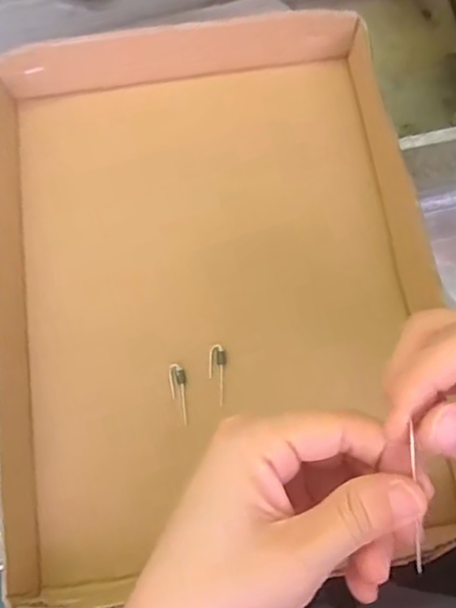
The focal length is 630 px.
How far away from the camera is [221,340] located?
38.0 cm

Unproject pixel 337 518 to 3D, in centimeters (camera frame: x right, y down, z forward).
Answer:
(3.6, 7.1, 20.6)

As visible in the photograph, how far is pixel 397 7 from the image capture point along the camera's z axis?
1.801 feet

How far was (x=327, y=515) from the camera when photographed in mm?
207

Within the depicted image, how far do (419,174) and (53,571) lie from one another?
306 millimetres

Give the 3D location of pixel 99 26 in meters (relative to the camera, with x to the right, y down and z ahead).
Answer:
(-0.110, -0.238, 0.555)

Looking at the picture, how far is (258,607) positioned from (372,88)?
303mm

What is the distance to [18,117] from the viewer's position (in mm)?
408

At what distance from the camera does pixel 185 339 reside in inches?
15.03

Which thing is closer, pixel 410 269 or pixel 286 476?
pixel 286 476

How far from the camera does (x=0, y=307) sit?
0.345 metres

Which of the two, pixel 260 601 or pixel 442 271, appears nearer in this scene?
pixel 260 601

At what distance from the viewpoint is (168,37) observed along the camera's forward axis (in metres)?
0.401

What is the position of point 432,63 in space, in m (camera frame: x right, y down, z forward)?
(0.175, -0.205, 0.540)

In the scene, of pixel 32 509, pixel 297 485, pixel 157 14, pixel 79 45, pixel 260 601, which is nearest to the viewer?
pixel 260 601

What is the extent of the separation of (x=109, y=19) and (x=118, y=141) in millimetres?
193

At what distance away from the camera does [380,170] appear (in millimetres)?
377

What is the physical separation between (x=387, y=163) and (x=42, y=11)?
1.230 ft

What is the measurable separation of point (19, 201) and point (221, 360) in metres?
0.159

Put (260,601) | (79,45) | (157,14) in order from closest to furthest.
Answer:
(260,601) → (79,45) → (157,14)

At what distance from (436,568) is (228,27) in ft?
1.548

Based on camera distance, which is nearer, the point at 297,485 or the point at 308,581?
the point at 308,581

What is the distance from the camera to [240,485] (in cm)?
20.9
